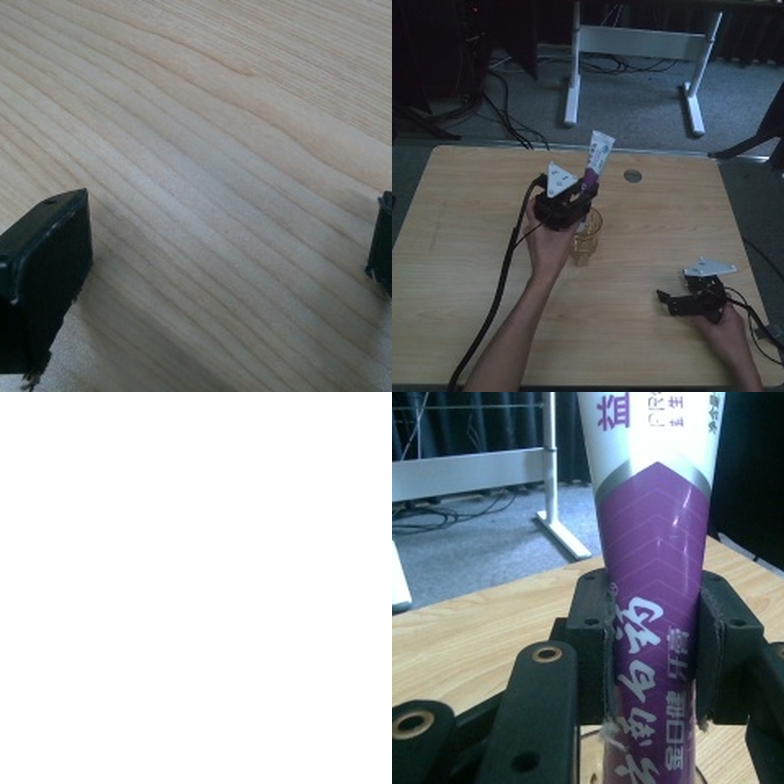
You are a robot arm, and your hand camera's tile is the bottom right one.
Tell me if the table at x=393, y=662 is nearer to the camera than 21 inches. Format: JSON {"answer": true}
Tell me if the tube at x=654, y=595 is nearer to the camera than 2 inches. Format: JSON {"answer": false}
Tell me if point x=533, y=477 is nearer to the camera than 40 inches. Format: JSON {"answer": false}
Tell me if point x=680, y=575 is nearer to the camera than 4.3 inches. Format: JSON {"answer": true}
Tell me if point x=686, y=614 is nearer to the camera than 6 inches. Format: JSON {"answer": true}
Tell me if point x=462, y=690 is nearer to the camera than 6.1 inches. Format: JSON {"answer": false}
